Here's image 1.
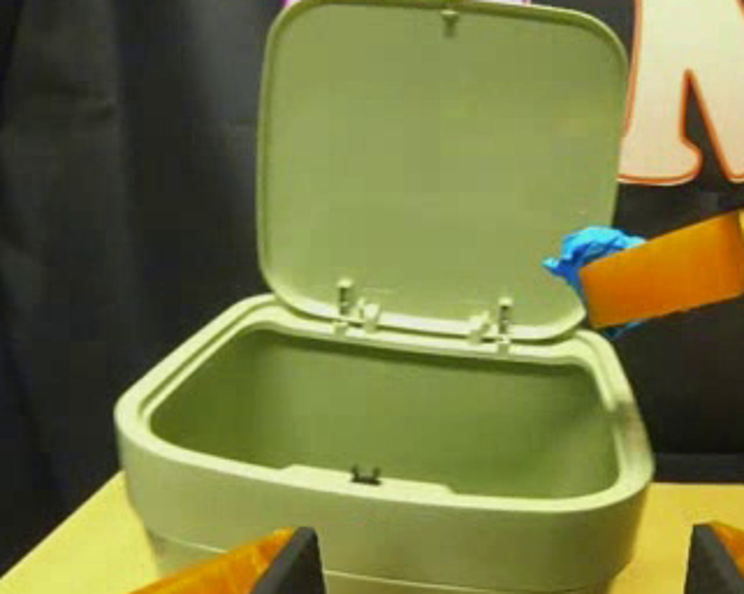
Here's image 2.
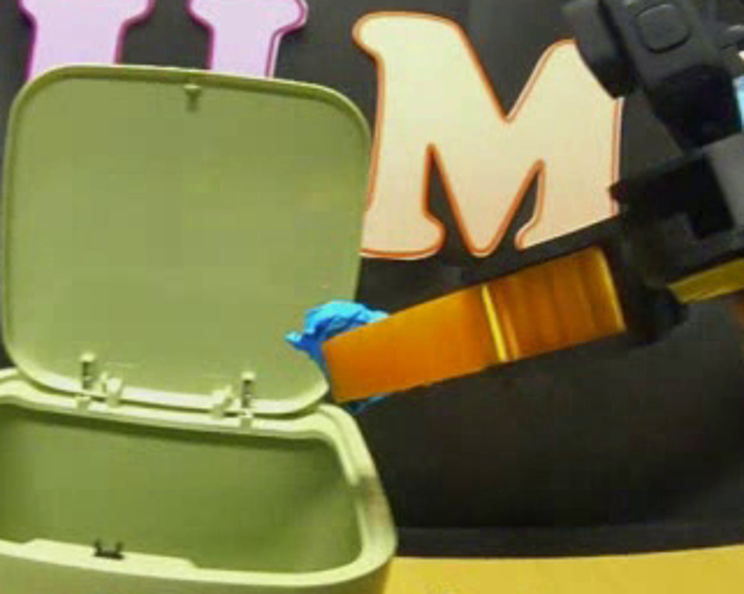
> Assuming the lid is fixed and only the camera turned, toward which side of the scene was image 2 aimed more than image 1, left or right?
right
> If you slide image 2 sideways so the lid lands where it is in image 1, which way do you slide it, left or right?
right
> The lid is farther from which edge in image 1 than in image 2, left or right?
left
